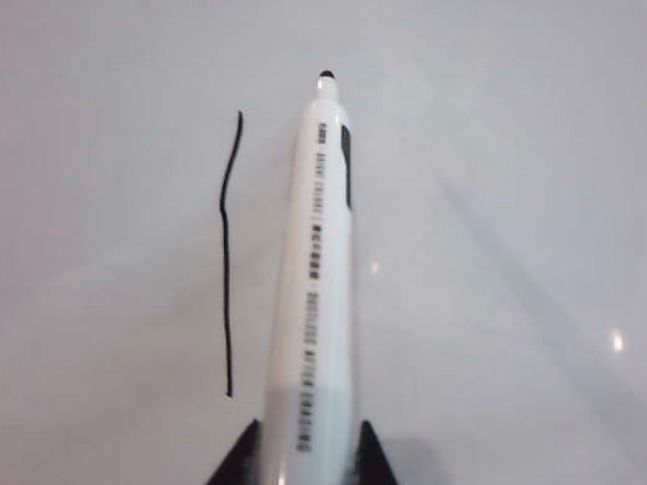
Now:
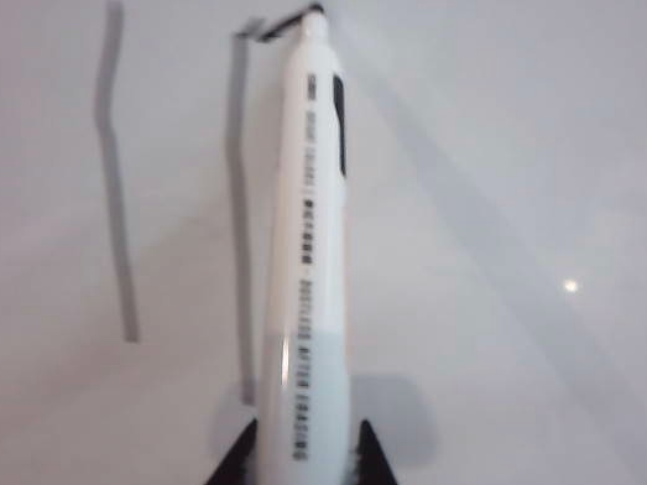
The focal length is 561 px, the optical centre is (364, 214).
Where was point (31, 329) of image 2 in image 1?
[154, 382]
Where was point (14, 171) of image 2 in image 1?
[161, 248]
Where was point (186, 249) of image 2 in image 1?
hidden
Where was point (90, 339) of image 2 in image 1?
[207, 393]
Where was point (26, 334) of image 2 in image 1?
[149, 386]
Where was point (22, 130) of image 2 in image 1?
[173, 216]
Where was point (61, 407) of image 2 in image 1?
[170, 453]
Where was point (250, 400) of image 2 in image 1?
hidden
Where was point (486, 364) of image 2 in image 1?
[568, 437]
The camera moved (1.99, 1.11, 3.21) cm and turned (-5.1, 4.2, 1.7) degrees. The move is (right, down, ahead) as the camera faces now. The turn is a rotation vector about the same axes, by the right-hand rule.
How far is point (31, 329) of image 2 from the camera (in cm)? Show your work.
In image 1: (154, 382)
Lens distortion: small
Corrected for the turn = (154, 382) rotated by (5.1, -4.2, -1.7) degrees = (116, 340)
Disparity in x = 116 - 31 = 85 px
Pixels from centre = 116 - 364 = -248 px
Depth = (focal length * move right - pixels from centre * move ahead) / disparity = (561 * 1.99 - (-248) * 3.21) / 85 = (1116.39 - (-796.08)) / 85 = 1912.47 / 85 = 22.5 cm
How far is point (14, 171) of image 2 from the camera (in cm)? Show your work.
In image 1: (161, 248)
Lens distortion: small
Corrected for the turn = (161, 248) rotated by (5.1, -4.2, -1.7) degrees = (114, 205)
Disparity in x = 114 - 14 = 100 px
Pixels from centre = 114 - 364 = -250 px
Depth = (focal length * move right - pixels from centre * move ahead) / disparity = (561 * 1.99 - (-250) * 3.21) / 100 = (1116.39 - (-802.5)) / 100 = 1918.89 / 100 = 19.2 cm
